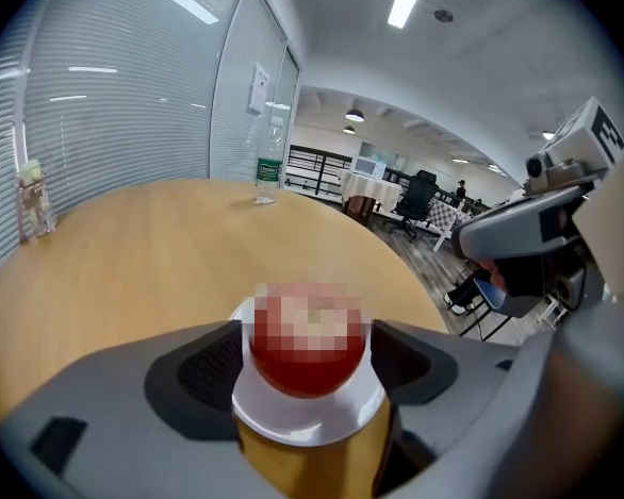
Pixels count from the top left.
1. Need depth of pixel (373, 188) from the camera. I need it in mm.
1976 mm
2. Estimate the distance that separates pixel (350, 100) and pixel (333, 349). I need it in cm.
427.2 cm
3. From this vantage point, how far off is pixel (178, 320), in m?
0.123 m
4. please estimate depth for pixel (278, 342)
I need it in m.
0.062 m
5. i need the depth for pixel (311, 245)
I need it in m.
0.292 m
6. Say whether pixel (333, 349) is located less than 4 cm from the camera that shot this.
no
